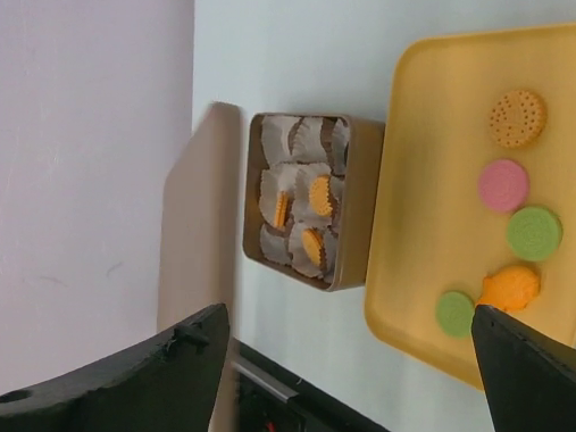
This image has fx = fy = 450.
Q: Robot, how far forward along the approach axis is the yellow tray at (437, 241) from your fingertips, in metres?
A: about 0.202m
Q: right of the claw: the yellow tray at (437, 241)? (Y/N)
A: Y
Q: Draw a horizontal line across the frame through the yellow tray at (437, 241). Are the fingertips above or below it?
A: below
